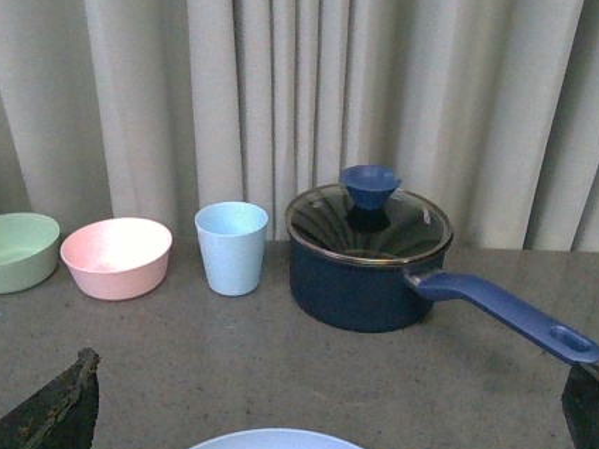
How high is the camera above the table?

The camera is at 34.4 centimeters.

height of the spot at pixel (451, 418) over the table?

Its height is 0.0 centimeters.

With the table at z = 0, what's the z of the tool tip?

The tips are 27.5 centimeters up.

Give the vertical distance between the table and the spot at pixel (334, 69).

It's 21.9 centimeters up.

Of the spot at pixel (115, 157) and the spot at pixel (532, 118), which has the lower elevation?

It's the spot at pixel (115, 157).

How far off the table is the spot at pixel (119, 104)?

It's 17.8 centimeters up.

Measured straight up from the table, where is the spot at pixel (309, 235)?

Its height is 8.8 centimeters.

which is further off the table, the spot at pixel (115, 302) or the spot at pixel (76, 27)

It's the spot at pixel (76, 27).

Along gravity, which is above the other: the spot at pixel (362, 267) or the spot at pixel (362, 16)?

It's the spot at pixel (362, 16).

